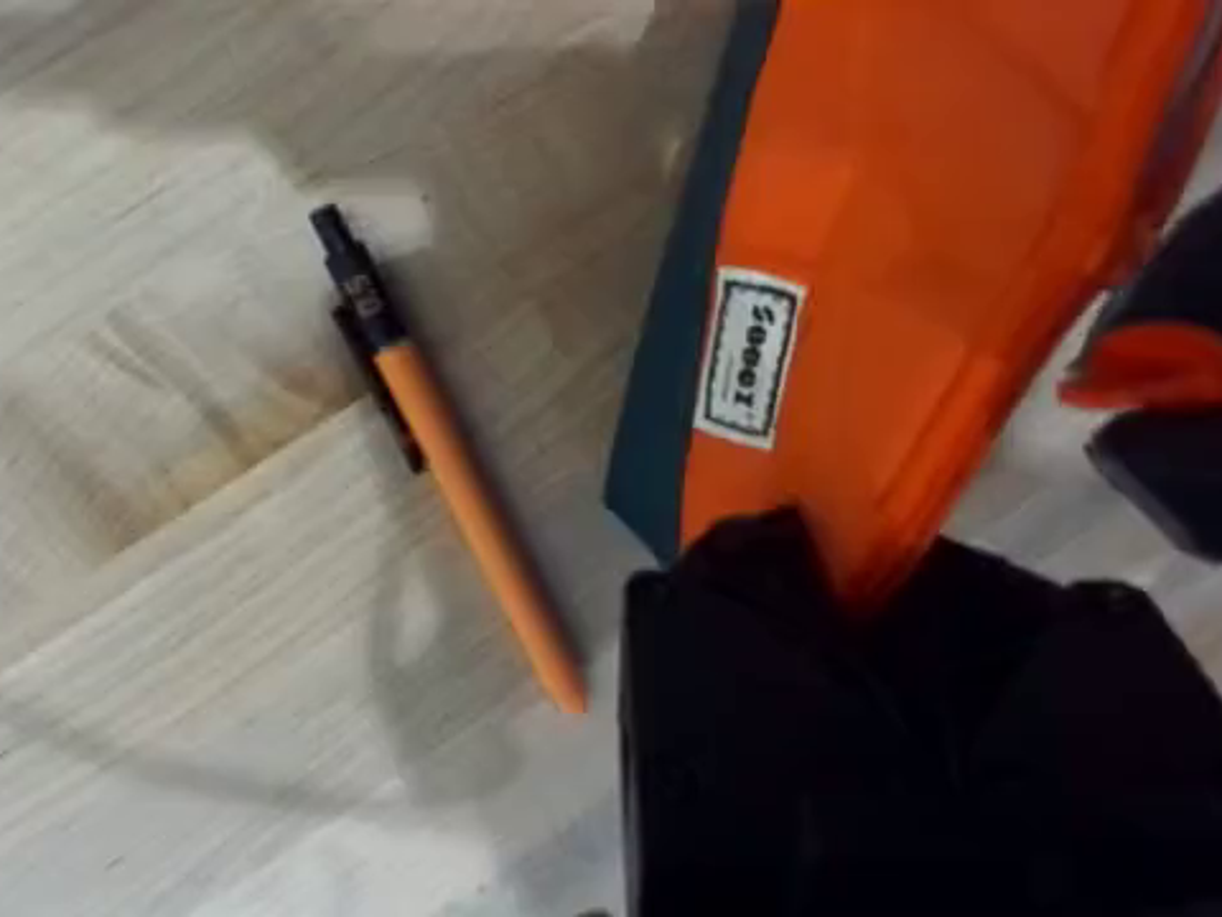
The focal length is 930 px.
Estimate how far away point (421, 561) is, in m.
0.24
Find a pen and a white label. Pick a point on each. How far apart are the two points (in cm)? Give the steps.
Pen: at (406, 393), depth: about 21.7 cm
White label: at (757, 301), depth: about 19.1 cm
Gap across the image: about 8.0 cm
Depth gap = 21.7 - 19.1 = 2.6 cm
Straight-line distance = sqrt(gap across the image^2 + depth gap^2) = sqrt(8.0^2 + 2.6^2) = 8.4 cm
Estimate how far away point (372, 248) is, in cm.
21.5
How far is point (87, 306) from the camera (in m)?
0.20
